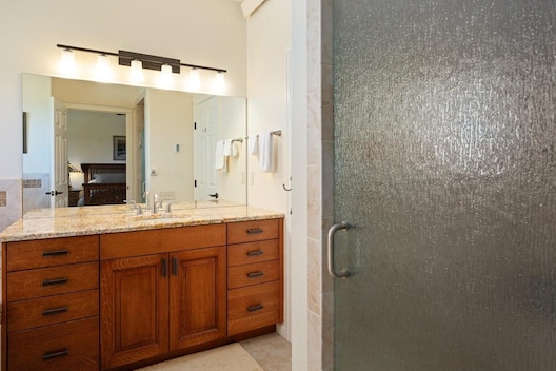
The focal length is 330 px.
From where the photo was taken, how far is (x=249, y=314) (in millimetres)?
2378

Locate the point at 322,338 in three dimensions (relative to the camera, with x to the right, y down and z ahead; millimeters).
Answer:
(143, 492, 1065)

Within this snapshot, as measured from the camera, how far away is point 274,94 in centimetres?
261

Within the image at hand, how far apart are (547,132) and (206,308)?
212 cm

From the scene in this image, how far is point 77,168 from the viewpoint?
8.16ft

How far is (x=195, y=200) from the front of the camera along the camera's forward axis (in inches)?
114

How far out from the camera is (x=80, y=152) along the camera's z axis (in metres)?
2.50

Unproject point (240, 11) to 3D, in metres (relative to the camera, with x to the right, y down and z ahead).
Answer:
(-0.34, -1.58, 2.97)

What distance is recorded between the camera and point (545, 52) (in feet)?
1.78

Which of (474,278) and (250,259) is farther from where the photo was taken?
(250,259)

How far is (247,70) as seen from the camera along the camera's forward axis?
3.02 m

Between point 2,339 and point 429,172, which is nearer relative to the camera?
point 429,172

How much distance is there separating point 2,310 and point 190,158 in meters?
1.66

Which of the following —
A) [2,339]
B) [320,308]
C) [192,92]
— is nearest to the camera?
[320,308]

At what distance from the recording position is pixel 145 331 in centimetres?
201

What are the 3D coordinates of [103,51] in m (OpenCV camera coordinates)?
(-1.32, -1.02, 2.46)

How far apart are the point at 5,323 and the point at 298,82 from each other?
1850 mm

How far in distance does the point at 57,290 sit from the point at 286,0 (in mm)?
2406

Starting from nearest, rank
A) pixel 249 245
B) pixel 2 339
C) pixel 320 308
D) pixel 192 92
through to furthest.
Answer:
pixel 320 308 → pixel 2 339 → pixel 249 245 → pixel 192 92

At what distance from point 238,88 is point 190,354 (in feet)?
7.21

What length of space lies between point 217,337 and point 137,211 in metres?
1.13

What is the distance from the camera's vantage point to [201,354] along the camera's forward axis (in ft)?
7.24

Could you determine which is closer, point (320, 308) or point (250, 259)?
point (320, 308)
